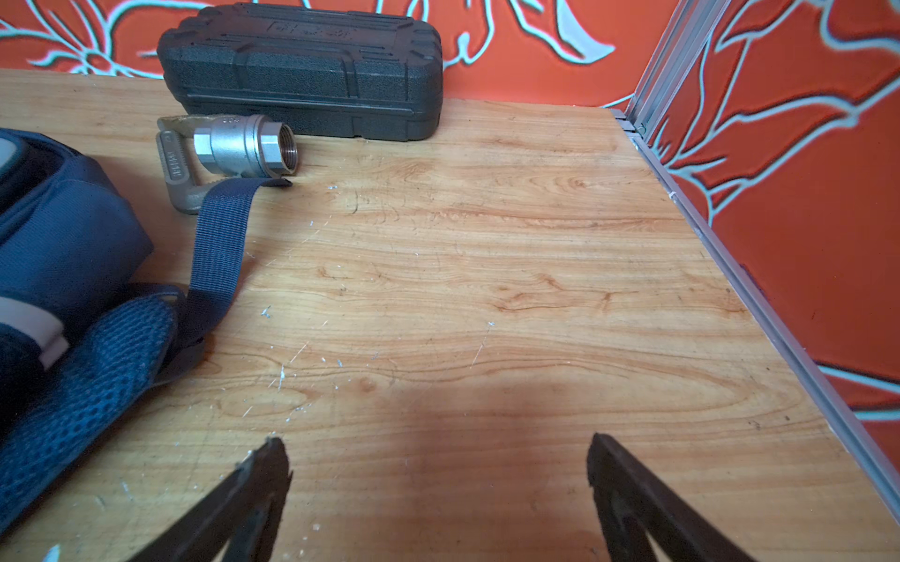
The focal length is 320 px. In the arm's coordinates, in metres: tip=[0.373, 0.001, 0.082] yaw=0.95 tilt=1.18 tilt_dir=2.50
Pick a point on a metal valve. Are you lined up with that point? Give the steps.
Metal valve: at (244, 145)
Going straight down, the gripper lands at: (429, 492)
Error right in the image ~ -0.143 m
Error up in the image ~ 0.201 m
Image right, in the arm's axes = (cos(yaw), sin(yaw)) = (cos(0.95), sin(0.95)) = (0.582, 0.813)
Image up, in the arm's axes = (-sin(yaw), cos(yaw)) = (-0.813, 0.582)
Move = error right * image right + error up * image up = -0.143 * (0.582, 0.813) + 0.201 * (-0.813, 0.582) = (-0.247, 0.001) m
Target = tip + move = (0.373, 0.001) + (-0.247, 0.001) = (0.126, 0.002) m
Length of the move = sqrt((-0.247)**2 + 0.001**2) = 0.247 m
Lined up (within 0.02 m)? 0.247 >= 0.02, so no
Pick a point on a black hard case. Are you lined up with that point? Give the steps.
Black hard case: at (301, 68)
Going straight down, the gripper lands at: (429, 492)
Error right in the image ~ -0.112 m
Error up in the image ~ 0.274 m
Image right, in the arm's axes = (cos(yaw), sin(yaw)) = (cos(0.95), sin(0.95)) = (0.582, 0.813)
Image up, in the arm's axes = (-sin(yaw), cos(yaw)) = (-0.813, 0.582)
Move = error right * image right + error up * image up = -0.112 * (0.582, 0.813) + 0.274 * (-0.813, 0.582) = (-0.288, 0.068) m
Target = tip + move = (0.373, 0.001) + (-0.288, 0.068) = (0.085, 0.069) m
Length of the move = sqrt((-0.288)**2 + 0.068**2) = 0.296 m
Lined up (within 0.02 m)? 0.296 >= 0.02, so no
